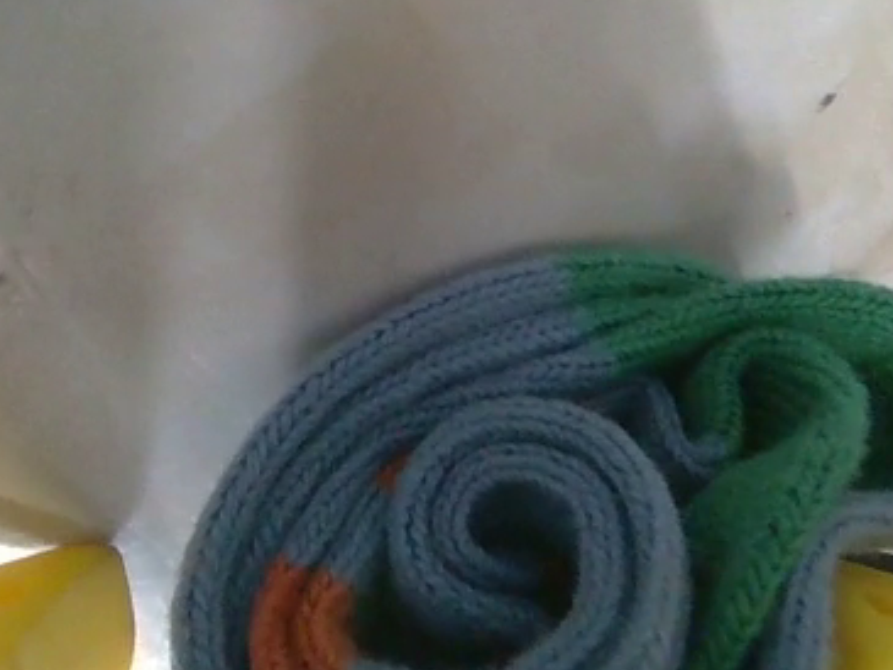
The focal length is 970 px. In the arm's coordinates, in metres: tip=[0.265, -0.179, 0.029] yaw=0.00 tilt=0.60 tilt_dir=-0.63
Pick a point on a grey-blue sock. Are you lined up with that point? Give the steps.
Grey-blue sock: pixel (480, 583)
Spot straight below the gripper: (373, 470)
Error right in the picture ≈ 0.000 m
Error up in the picture ≈ 0.015 m (measured parallel to the ground, though from here the point appears below the landing spot)
Picture right, in the arm's axes = (cos(yaw), sin(yaw)) = (cos(0.00), sin(0.00)) = (1.000, 0.000)
Picture up, in the arm's axes = (-sin(yaw), cos(yaw)) = (0.000, 1.000)
Move = error right × picture right + error up × picture up = 0.000 × (1.000, 0.000) + 0.015 × (0.000, 1.000) = (0.000, 0.015) m
Target = tip + move = (0.265, -0.179) + (0.000, 0.015) = (0.265, -0.164) m
Distance to move = √(0.000² + 0.015²) = 0.015 m
Lined up (within 0.02 m)? 0.015 < 0.02, so yes
